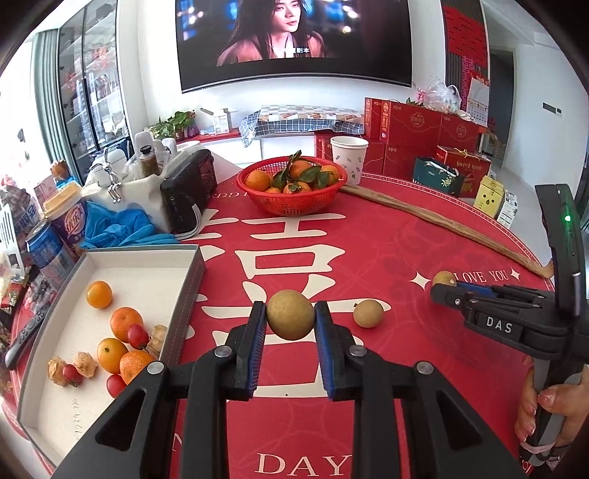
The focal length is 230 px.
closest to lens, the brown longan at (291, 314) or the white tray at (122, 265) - the brown longan
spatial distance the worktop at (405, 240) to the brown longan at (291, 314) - 23.8 cm
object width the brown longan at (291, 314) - 2.4 cm
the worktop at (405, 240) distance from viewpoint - 27.8 cm
